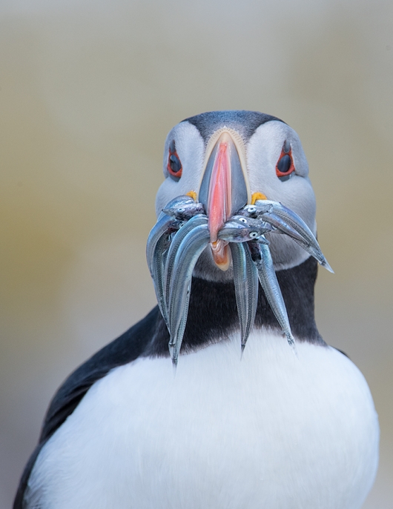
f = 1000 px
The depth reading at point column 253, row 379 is 42 cm.
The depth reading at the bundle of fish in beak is 37 cm.
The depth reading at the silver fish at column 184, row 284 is 37 cm.
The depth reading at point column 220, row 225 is 36 cm.
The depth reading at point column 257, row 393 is 41 cm.
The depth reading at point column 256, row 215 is 37 cm.
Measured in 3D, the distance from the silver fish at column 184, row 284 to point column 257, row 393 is 7 cm.
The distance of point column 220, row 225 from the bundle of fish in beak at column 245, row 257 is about 2 cm.
